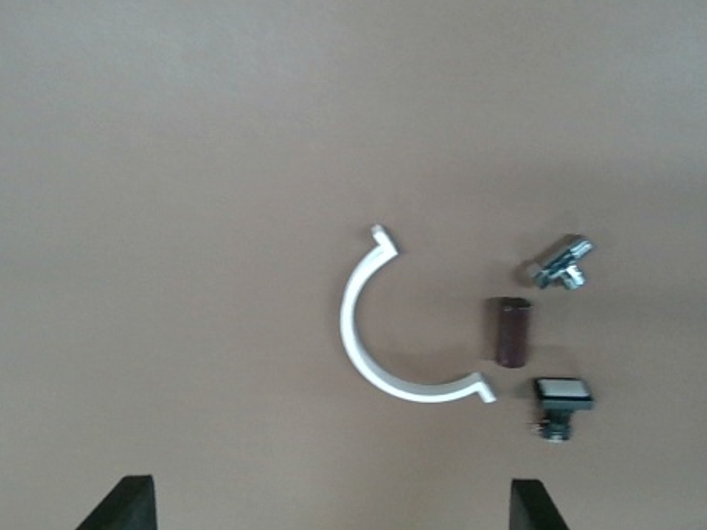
the point at (496, 442) distance to camera = 0.61 meters
d(the point at (327, 412), the point at (496, 442)) = 0.18 meters
distance between the point at (693, 431) and the point at (86, 254) = 0.63 meters
estimated 3D distance, the point at (431, 83) to the point at (118, 319) = 0.37 meters
depth reading for the point at (118, 319) = 0.60 meters
the point at (494, 215) observed depth = 0.55 meters
camera range gap the point at (327, 412) over the point at (431, 83) = 0.09 meters
range to the point at (86, 254) = 0.58 meters
